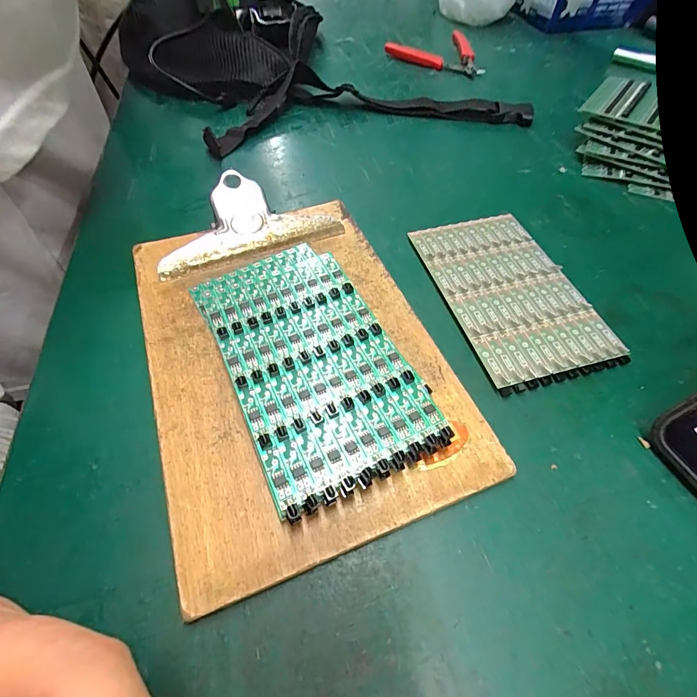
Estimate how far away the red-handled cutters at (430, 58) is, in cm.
46.1
